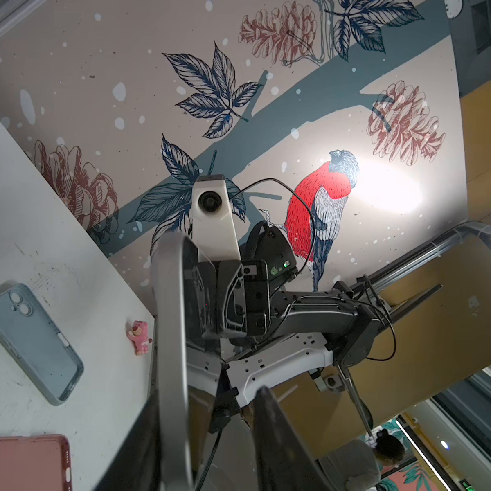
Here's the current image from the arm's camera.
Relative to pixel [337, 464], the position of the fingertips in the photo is higher.
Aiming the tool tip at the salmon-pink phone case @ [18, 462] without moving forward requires 18.5 centimetres to the left and 21.7 centimetres down.
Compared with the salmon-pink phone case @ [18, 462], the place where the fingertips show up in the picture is higher.
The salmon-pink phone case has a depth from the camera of 27.0 centimetres.
